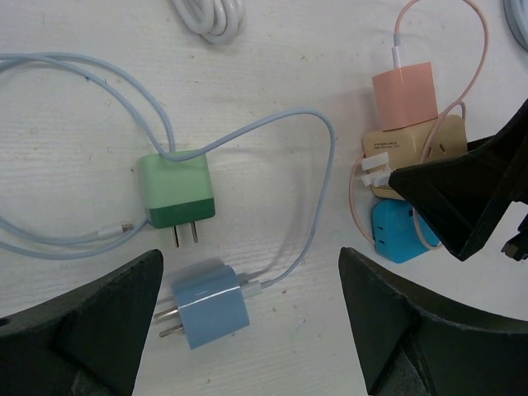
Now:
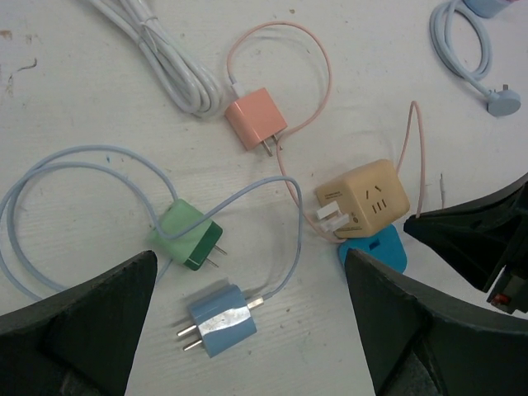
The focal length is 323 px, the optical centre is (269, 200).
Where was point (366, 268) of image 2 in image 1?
on the gripper
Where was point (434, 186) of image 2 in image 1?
hidden
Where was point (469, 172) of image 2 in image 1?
hidden
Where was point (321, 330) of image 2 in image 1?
[318, 319]
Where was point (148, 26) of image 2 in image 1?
out of view
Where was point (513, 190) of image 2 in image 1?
moved
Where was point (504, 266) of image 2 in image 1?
moved
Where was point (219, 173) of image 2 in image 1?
[226, 118]
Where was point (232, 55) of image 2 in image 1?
out of view
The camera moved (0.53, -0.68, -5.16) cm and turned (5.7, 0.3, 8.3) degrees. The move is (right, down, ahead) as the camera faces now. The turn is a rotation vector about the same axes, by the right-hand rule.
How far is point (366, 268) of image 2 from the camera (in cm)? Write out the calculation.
Same point in image 1: it moves with the camera, so can't triangulate
Estimated depth ≈ 11.8 cm
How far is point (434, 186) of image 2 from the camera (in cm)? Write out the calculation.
Same point in image 1: hidden, so can't triangulate
Estimated depth ≈ 39.2 cm
